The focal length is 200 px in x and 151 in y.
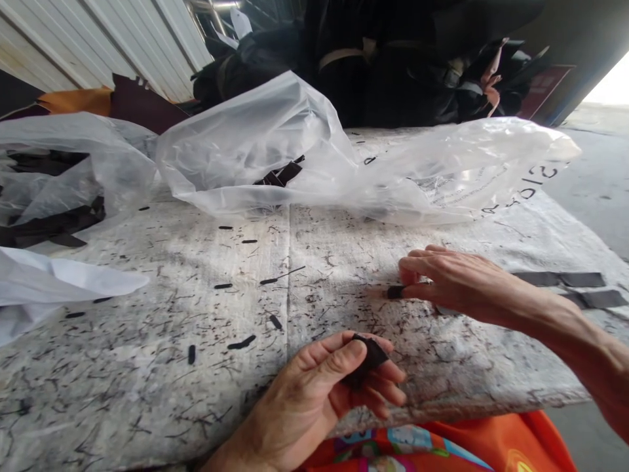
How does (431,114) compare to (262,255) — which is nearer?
(262,255)

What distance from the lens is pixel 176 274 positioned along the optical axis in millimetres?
267

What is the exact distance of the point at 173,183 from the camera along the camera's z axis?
0.840 ft

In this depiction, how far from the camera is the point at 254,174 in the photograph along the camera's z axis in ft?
1.03

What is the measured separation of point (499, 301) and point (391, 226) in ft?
0.57

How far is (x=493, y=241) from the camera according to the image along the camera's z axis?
269mm

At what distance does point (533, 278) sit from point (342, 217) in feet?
0.88

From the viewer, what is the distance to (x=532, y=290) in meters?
0.14

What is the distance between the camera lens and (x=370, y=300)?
237 millimetres

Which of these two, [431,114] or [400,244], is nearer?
[400,244]

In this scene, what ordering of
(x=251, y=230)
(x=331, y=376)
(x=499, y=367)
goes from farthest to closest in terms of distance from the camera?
(x=251, y=230) > (x=499, y=367) > (x=331, y=376)

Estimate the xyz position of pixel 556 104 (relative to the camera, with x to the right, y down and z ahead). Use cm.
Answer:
(191.6, -137.9, 142.7)

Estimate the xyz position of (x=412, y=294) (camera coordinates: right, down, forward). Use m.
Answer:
(0.106, 0.084, 0.215)

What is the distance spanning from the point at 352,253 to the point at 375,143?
0.37 meters

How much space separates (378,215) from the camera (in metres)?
0.29

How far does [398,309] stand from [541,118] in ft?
8.31

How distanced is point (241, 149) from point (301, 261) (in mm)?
204

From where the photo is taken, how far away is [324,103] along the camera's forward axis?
0.18 metres

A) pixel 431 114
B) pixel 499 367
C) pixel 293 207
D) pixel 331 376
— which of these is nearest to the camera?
pixel 331 376

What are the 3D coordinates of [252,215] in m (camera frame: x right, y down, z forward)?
(-0.088, -0.040, 0.304)

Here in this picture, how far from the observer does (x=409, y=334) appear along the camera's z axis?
0.21 metres

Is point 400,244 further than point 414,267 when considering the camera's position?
Yes

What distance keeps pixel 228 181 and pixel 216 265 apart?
159 millimetres
